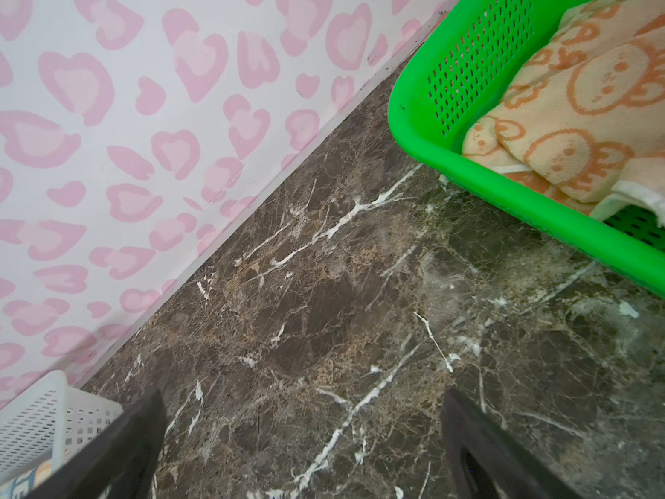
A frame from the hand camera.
Question: In the left-right direction, how far is the green basket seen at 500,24 from the fingers?
a. 0.191 metres right
b. 0.191 metres left
Answer: a. 0.191 metres right

Question: Which way should you move, and how far in each direction, so you point directly at the cloth seen at 602,128?
a. 0.249 metres left, 0.061 metres up
b. 0.249 metres right, 0.061 metres down
c. 0.249 metres right, 0.061 metres up
d. 0.249 metres left, 0.061 metres down
Answer: c. 0.249 metres right, 0.061 metres up

Question: Where does the green basket lie vertically with respect to the gripper's line of approach, according to the wrist camera?
a. 0.137 metres up
b. 0.137 metres down
Answer: a. 0.137 metres up

